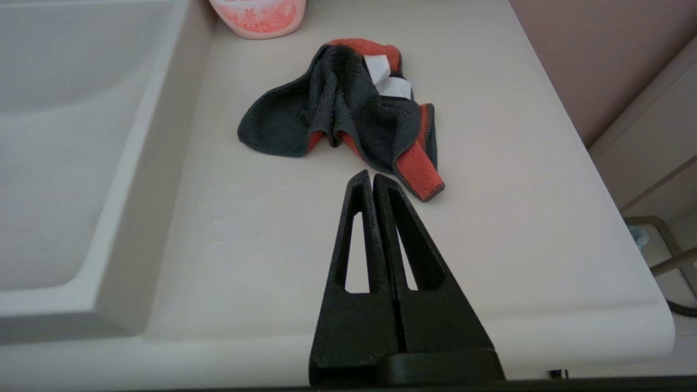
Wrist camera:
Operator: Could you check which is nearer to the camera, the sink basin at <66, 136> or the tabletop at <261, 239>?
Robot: the tabletop
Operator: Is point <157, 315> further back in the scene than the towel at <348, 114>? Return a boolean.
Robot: false
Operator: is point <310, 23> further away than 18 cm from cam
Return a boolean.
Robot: true
